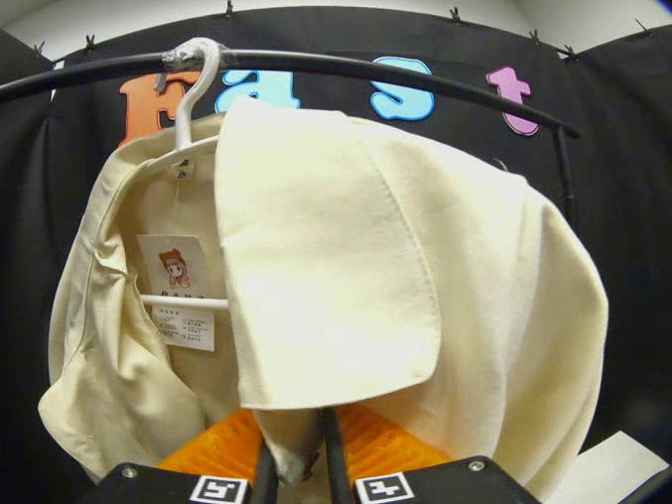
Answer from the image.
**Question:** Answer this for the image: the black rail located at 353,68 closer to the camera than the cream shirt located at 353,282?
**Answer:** Nope

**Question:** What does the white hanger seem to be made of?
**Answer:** plastic

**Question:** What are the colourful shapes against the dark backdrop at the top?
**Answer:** They are decorative letters in orange, blue and pink.

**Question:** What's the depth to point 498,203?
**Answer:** ~10.0 cm

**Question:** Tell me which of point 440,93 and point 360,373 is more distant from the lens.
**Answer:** Point 440,93

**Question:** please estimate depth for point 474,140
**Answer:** ~86.0 cm

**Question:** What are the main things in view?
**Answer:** garment, hanger, rail, letters, curtain, gripper

